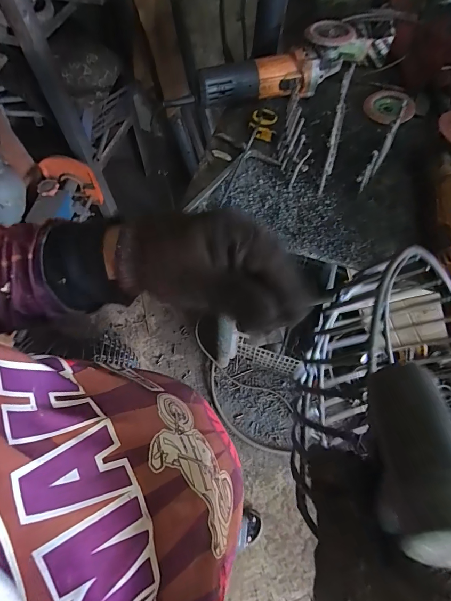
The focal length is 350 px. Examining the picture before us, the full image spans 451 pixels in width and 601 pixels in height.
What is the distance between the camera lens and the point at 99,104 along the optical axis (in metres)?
1.202

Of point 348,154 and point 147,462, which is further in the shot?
point 348,154

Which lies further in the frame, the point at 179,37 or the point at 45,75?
the point at 179,37

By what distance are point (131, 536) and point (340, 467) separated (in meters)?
0.141

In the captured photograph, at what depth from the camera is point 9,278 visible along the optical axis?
286 millimetres

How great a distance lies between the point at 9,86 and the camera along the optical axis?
1.226m

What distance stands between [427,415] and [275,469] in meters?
1.167

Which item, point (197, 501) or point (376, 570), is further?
point (197, 501)

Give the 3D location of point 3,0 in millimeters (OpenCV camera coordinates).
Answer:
(-537, -729, 846)

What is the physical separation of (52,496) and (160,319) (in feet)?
4.037

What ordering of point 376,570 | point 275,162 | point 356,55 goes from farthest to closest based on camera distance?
point 356,55
point 275,162
point 376,570

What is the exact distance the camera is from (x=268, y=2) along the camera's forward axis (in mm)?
588

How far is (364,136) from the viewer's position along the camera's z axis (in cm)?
61.6

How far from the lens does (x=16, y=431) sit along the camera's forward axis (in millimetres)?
202

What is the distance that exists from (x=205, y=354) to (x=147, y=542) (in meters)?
1.128

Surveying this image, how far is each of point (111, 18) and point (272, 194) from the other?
986mm

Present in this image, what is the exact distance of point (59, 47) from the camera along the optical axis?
1174mm

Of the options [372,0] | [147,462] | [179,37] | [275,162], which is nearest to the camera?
[147,462]

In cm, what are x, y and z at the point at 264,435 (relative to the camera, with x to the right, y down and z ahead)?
(13.8, 47.5, 123.0)

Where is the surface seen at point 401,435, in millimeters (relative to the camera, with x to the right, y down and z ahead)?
(76, 58, 150)

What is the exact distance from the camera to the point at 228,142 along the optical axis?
0.584 m

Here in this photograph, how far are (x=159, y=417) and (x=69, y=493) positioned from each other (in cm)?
8.8

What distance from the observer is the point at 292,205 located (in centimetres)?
54.1
